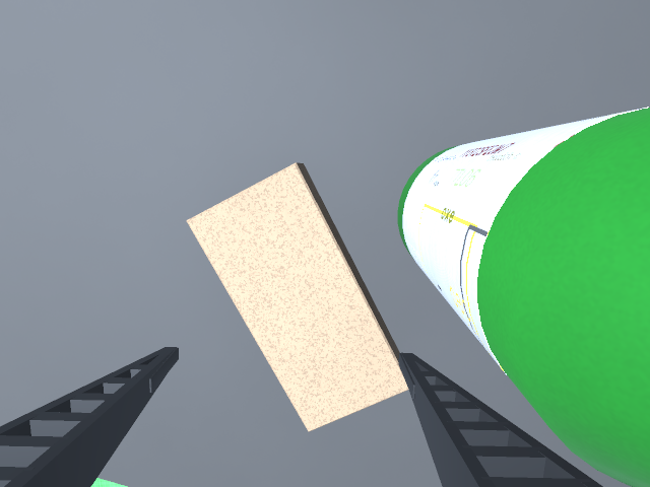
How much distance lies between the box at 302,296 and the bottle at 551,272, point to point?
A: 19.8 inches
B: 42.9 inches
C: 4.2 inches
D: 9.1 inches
C
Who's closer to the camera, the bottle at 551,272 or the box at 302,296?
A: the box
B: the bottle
B
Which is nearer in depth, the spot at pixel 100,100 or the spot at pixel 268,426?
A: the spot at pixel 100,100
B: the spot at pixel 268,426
A
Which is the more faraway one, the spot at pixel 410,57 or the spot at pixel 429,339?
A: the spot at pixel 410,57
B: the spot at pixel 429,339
B
